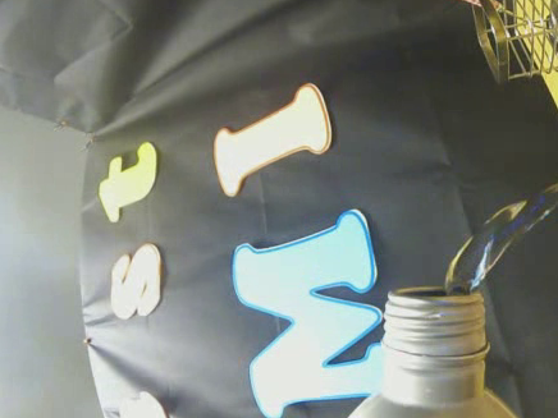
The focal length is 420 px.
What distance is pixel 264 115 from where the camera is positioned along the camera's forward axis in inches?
34.28

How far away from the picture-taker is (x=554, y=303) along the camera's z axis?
452mm

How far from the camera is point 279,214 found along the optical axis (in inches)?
30.38

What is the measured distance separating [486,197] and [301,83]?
0.474m

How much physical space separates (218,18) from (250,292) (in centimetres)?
69.4

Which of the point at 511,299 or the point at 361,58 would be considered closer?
the point at 511,299

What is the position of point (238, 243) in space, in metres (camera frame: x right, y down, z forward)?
(-0.080, 0.073, 0.817)

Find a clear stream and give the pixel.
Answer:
(525, 219)

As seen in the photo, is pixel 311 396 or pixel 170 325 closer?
pixel 311 396

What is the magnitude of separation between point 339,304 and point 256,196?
30.0cm

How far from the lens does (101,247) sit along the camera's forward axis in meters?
1.169

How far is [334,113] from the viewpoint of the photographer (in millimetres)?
760

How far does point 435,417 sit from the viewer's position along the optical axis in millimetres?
87

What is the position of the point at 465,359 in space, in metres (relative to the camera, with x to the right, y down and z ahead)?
(0.045, 0.043, 0.090)

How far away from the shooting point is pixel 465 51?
63.9cm

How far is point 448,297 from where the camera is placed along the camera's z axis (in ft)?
0.315

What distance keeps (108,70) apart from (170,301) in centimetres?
72.2

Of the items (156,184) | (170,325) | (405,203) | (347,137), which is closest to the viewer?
(405,203)
